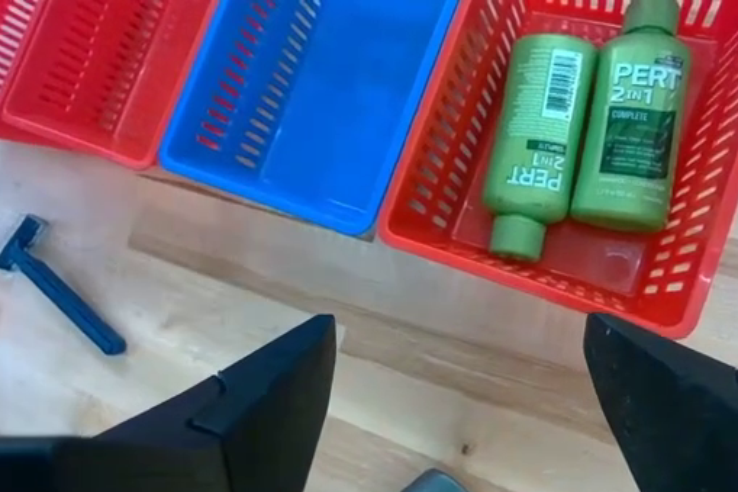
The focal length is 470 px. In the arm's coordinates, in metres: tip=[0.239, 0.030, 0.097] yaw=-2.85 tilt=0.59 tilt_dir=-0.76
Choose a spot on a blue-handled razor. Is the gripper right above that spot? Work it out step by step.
Blue-handled razor: pixel (54, 290)
Spot straight below the gripper: (526, 335)
Error right in the picture ≈ -0.276 m
Error up in the picture ≈ 0.023 m
Picture right, in the arm's axes = (cos(yaw), sin(yaw)) = (cos(-2.85), sin(-2.85)) = (-0.958, -0.287)
Picture up, in the arm's axes = (-sin(yaw), cos(yaw)) = (0.287, -0.958)
Move = error right × picture right + error up × picture up = -0.276 × (-0.958, -0.287) + 0.023 × (0.287, -0.958) = (0.271, 0.057) m
New position = tip + move = (0.239, 0.030) + (0.271, 0.057) = (0.510, 0.087) m
Length of the move = √(0.271² + 0.057²) = 0.277 m
Lined up (within 0.02 m)? 0.277 ≥ 0.02, so no
